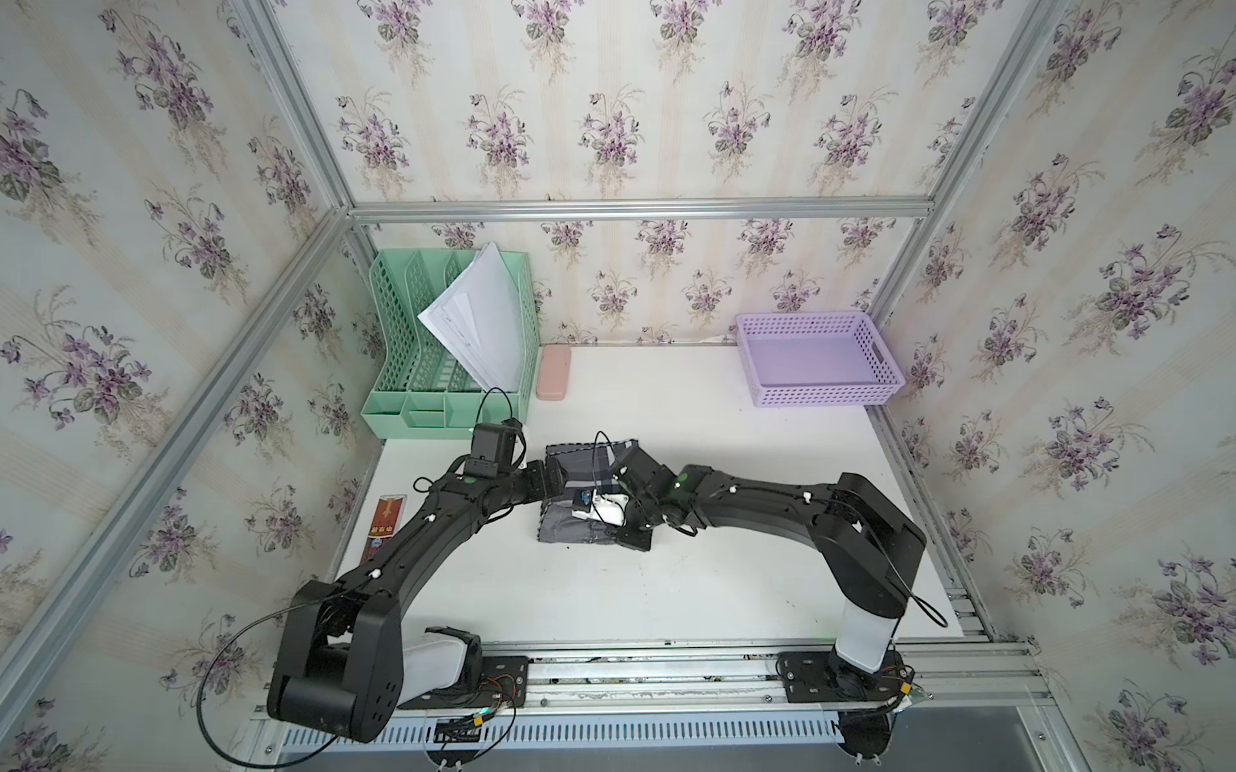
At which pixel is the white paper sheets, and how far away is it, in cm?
(479, 316), 96.6 cm
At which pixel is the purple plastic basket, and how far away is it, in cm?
(833, 356), 119.8 cm
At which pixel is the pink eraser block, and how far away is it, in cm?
(553, 369), 119.1 cm
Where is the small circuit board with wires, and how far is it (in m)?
(455, 726), 0.721 m
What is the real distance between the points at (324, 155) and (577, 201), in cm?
46.7
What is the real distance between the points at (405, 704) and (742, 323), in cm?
103.2
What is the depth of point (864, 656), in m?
0.617
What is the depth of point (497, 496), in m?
0.666
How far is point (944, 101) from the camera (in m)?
0.846
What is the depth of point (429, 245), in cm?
104.4
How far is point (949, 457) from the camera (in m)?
0.969
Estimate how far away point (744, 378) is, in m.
1.163
